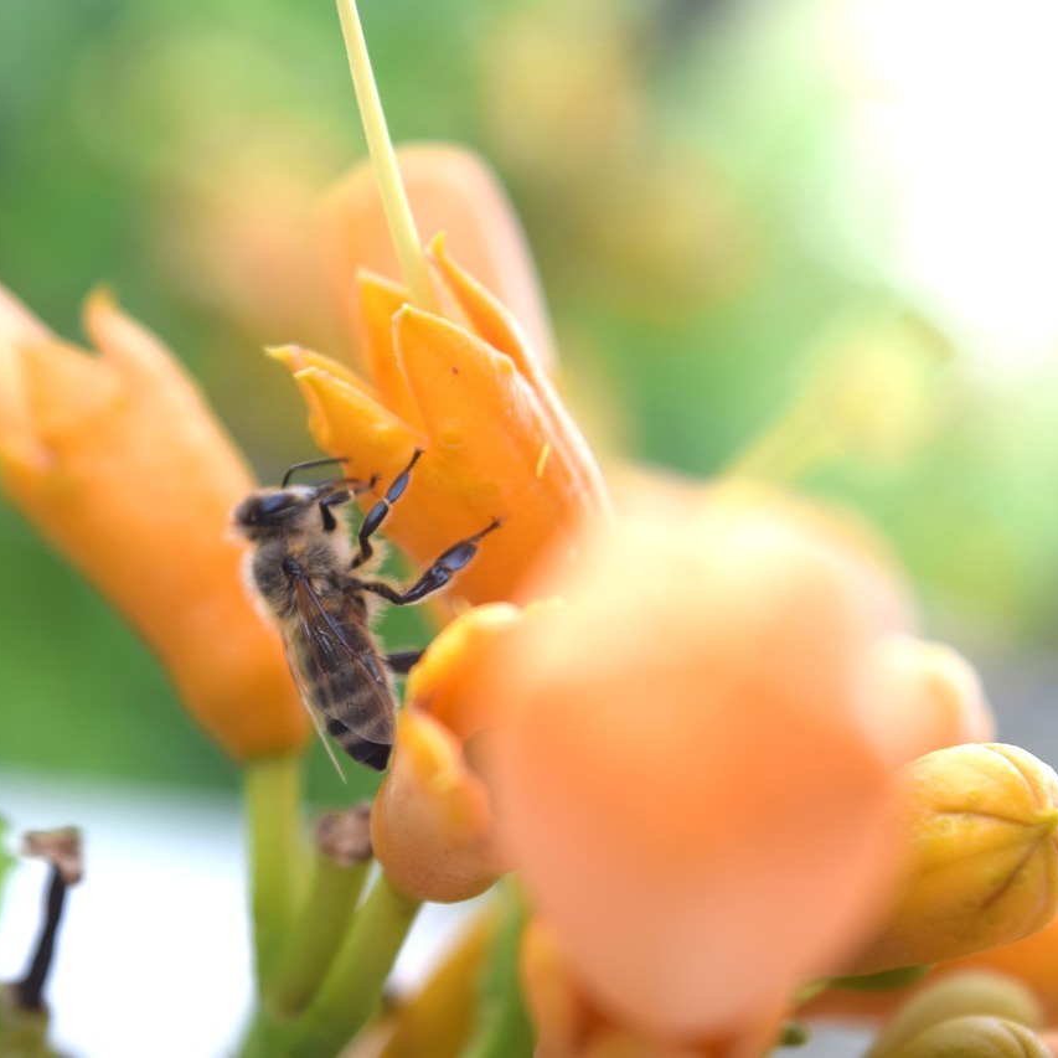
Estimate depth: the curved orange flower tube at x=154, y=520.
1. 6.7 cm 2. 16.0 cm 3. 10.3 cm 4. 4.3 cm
3
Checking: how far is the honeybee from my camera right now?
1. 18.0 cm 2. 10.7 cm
2
